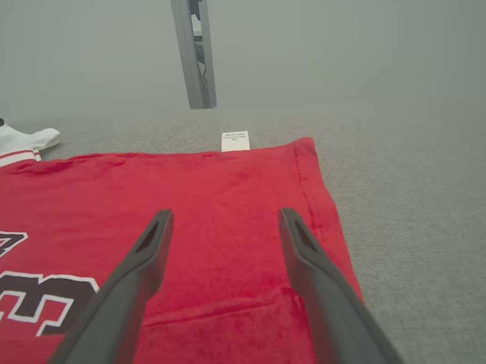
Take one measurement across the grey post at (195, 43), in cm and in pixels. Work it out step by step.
Real size: about 7.3 cm
Endpoints: (178, 46), (211, 42)
Size in pixels = sqrt((211 - 178)^2 + (46 - 42)^2) = 33 px
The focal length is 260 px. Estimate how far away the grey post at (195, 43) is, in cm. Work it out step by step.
Depth = focal length * real size / size in pixels = 260 * 7.3 / 33 = 57.5 cm
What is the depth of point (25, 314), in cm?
14.0
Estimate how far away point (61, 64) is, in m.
0.62
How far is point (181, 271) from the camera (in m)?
0.15
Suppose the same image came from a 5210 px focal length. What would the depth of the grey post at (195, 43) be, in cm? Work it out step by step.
Depth = focal length * real size / size in pixels = 5210 * 7.3 / 33 = 1152.5 cm
